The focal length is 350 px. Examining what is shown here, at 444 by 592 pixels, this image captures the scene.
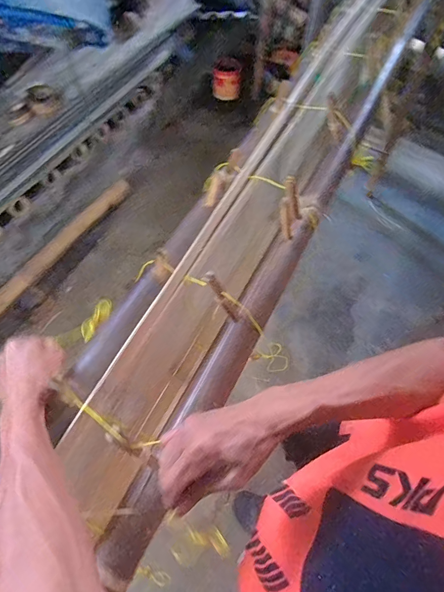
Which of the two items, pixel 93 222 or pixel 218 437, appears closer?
pixel 218 437

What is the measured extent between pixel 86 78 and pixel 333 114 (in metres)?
1.00

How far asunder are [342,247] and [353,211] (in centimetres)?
17.3

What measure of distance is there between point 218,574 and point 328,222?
4.461ft

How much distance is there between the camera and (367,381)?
0.32 metres

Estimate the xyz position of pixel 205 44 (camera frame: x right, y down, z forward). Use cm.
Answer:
(-7.7, -113.9, 160.4)

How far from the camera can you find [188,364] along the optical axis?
680mm

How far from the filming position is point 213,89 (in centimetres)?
176.0

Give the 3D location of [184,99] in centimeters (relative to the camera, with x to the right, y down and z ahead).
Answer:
(-17.8, -92.7, 167.3)

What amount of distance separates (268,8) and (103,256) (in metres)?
1.34

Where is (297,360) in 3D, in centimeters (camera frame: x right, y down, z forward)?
(28.0, 23.8, 131.8)

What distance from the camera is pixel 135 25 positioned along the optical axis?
1348 millimetres

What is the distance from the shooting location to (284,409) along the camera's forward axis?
30.8 cm

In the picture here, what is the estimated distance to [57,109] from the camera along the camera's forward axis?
3.897 feet

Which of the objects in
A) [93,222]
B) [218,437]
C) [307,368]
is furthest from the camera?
[93,222]

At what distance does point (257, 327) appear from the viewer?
451 mm

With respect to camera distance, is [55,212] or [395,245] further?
[395,245]

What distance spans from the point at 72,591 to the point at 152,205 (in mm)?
1539

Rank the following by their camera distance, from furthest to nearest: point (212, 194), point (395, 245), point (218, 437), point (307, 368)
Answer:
point (395, 245) > point (307, 368) > point (212, 194) > point (218, 437)

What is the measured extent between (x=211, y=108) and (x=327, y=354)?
4.363ft

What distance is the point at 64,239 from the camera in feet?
4.70

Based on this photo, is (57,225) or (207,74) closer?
(57,225)

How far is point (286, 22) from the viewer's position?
1628 millimetres
